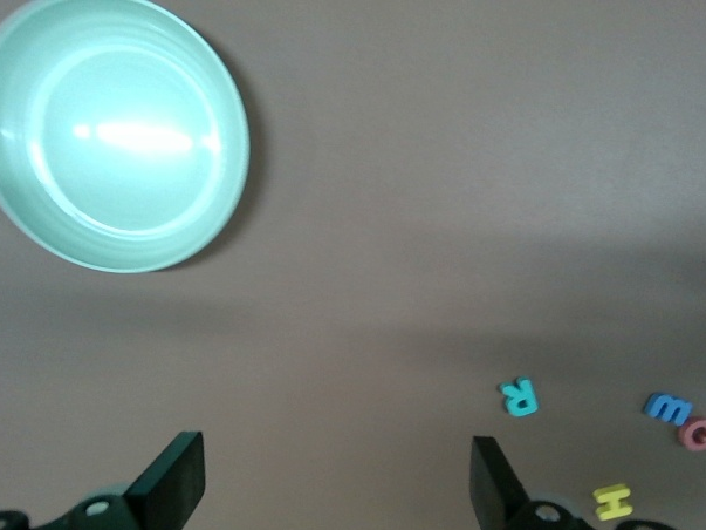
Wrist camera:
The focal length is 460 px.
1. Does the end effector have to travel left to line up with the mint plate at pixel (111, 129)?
Yes.
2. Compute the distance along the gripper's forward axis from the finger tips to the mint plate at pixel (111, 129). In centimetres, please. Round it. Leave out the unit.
20
